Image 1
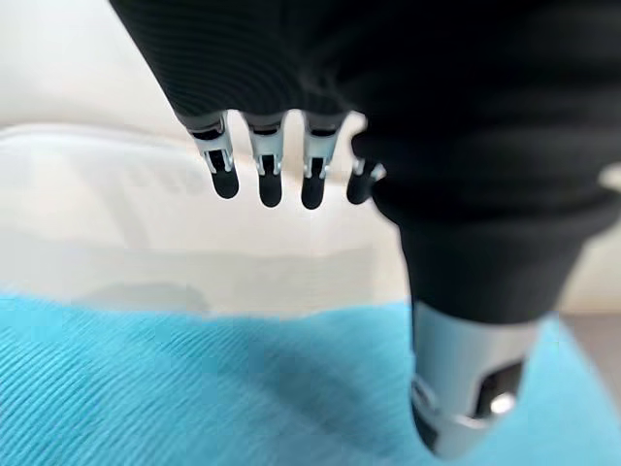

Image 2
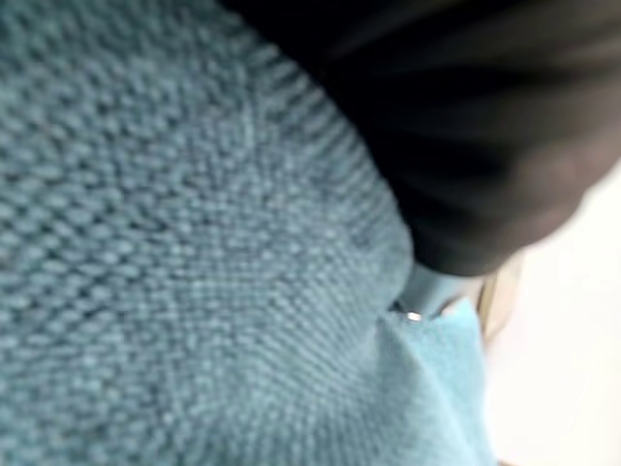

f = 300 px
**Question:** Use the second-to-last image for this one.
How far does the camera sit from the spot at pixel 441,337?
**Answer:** Around 2.6 inches.

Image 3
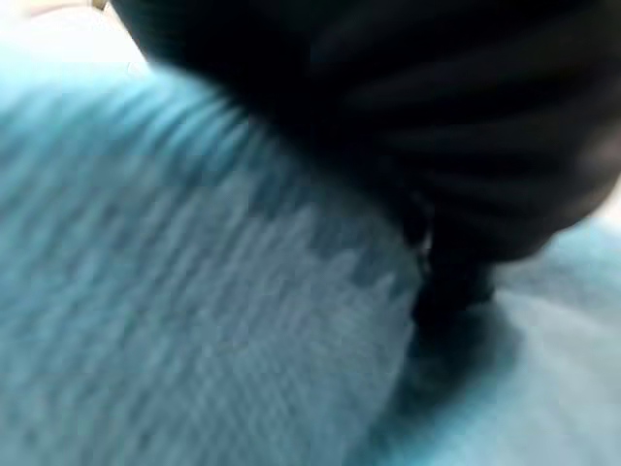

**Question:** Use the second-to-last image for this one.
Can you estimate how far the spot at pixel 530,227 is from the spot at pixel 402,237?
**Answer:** Around 1.1 inches.

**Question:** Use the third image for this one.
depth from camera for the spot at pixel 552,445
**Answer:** Around 3.3 inches.

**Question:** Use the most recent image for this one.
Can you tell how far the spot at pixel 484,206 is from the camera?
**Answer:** Around 2.9 inches.

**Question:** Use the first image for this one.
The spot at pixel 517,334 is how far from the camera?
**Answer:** Around 2.4 inches.

